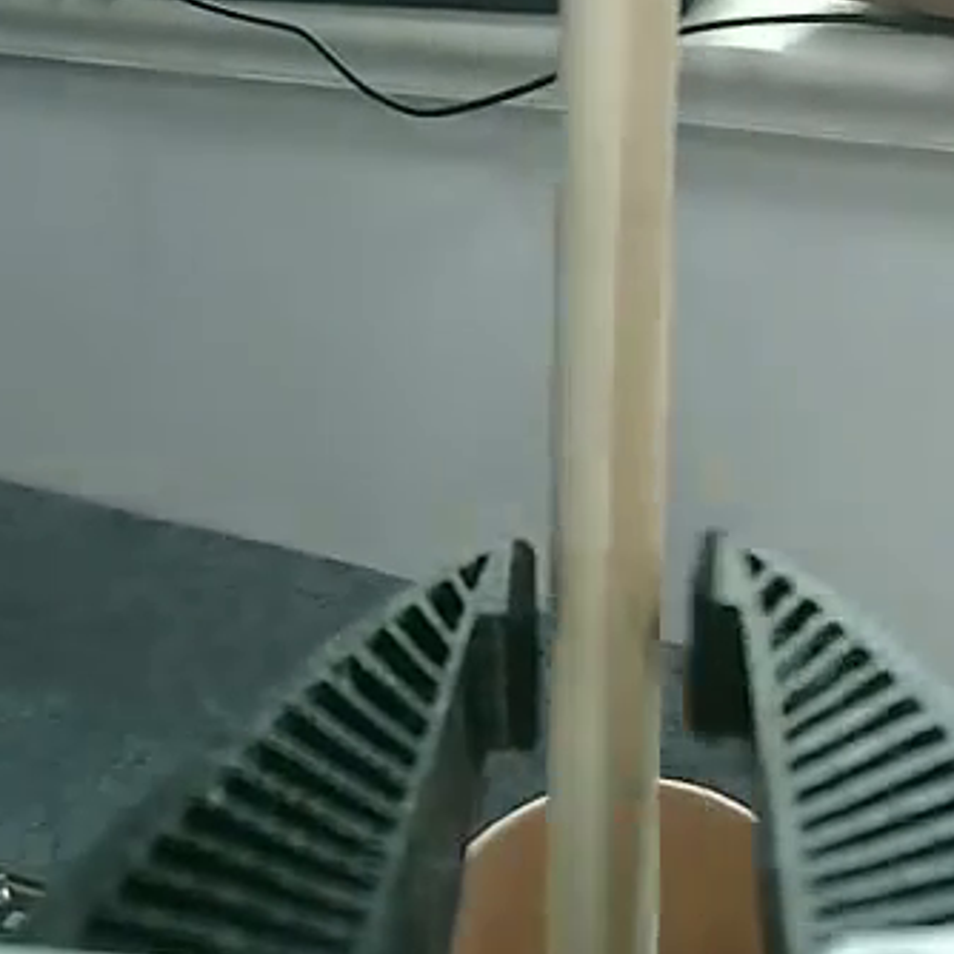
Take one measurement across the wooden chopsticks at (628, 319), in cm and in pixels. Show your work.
Physical size ≈ 1.0 cm
Edge pixels: (561, 318), (669, 321)
Size in the image = √((669 - 561)² + (321 - 318)²) = 108 px
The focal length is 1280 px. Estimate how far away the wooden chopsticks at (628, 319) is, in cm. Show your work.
Distance from the camera = focal length · physical size / size in the image = 1280 · 1.0 / 108 = 11.9 cm
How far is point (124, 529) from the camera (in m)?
0.664
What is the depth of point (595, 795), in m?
0.127
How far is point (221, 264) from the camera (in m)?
0.586
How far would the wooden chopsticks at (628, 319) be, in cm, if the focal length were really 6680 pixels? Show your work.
Distance from the camera = focal length · physical size / size in the image = 6680 · 1.0 / 108 = 61.9 cm
